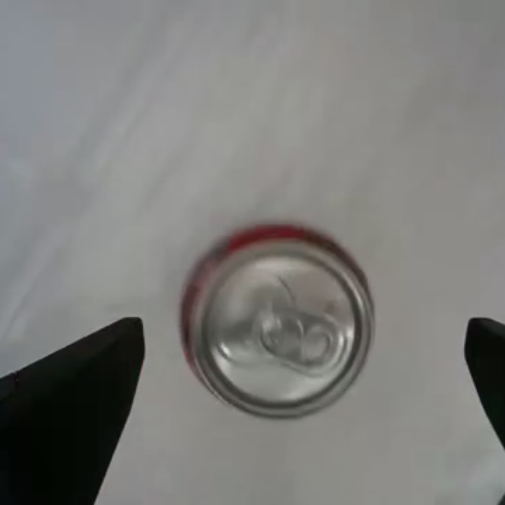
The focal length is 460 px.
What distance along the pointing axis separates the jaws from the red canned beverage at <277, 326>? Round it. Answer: 5 in
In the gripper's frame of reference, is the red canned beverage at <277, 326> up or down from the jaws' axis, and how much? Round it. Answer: 3 in down
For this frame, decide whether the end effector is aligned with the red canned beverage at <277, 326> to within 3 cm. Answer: No
